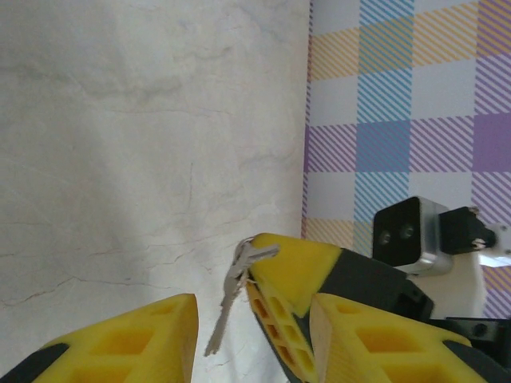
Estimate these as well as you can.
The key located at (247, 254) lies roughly 1.7 inches from the fingertips.
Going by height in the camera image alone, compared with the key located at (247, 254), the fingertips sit lower.
